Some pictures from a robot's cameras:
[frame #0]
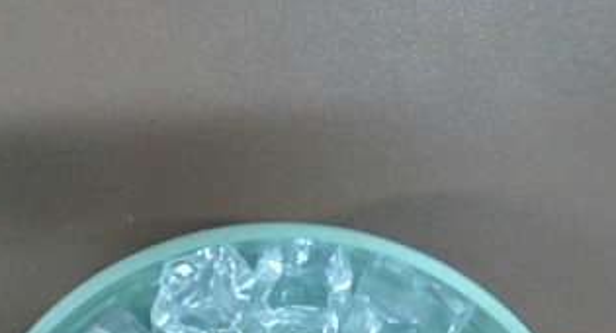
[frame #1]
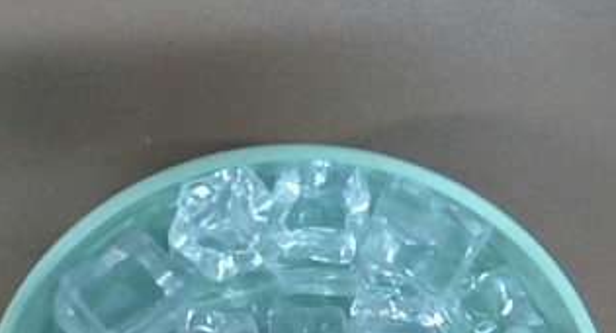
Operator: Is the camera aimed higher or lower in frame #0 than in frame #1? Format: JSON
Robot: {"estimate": "higher"}
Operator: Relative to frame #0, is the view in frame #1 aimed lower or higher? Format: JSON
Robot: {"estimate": "lower"}
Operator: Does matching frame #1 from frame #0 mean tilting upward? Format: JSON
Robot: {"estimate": "no"}
